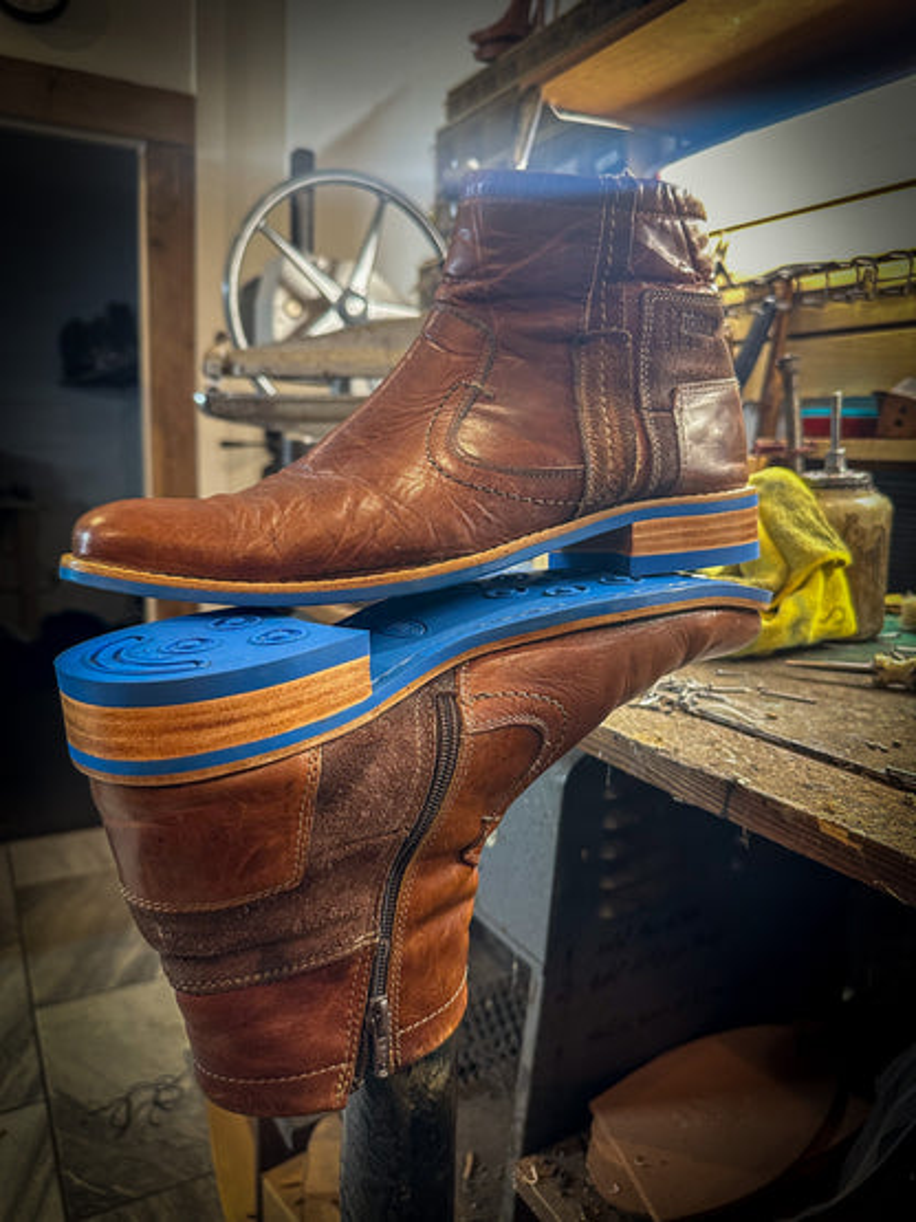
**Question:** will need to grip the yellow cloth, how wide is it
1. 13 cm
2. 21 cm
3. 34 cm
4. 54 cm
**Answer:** 1. 13 cm

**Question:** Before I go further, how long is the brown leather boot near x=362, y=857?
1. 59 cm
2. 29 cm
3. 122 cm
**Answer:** 2. 29 cm

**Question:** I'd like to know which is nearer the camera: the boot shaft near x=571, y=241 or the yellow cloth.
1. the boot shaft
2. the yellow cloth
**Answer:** 1. the boot shaft

